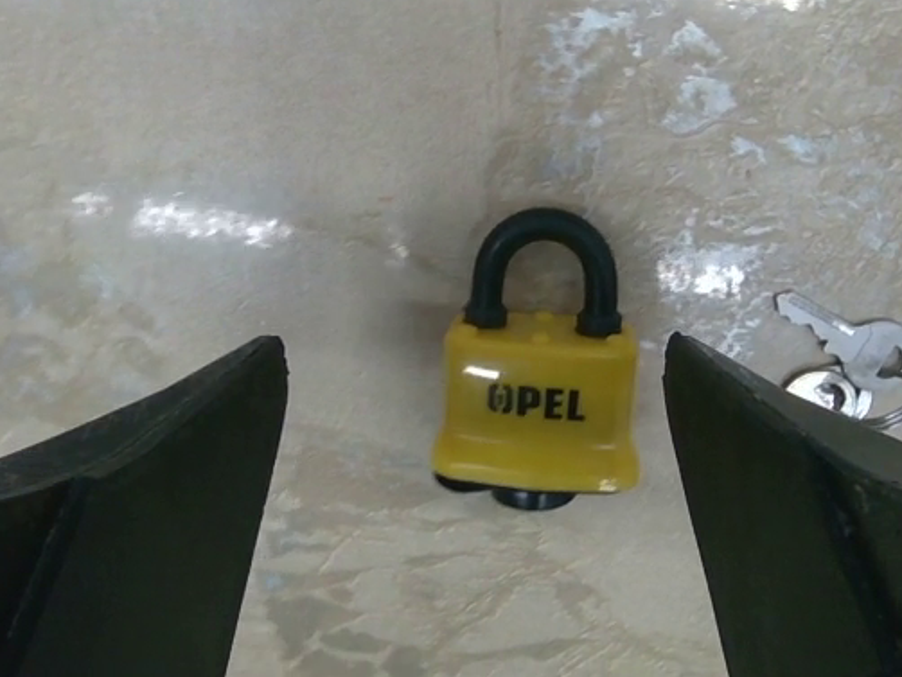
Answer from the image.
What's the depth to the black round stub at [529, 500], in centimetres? Approximately 16.5 cm
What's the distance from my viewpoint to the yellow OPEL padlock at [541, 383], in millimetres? Approximately 157 mm
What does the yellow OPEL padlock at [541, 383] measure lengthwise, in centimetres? Approximately 7.0 cm
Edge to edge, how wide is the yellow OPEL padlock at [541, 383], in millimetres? Approximately 43 mm
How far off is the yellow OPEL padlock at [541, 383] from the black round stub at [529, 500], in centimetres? Approximately 3.0 cm
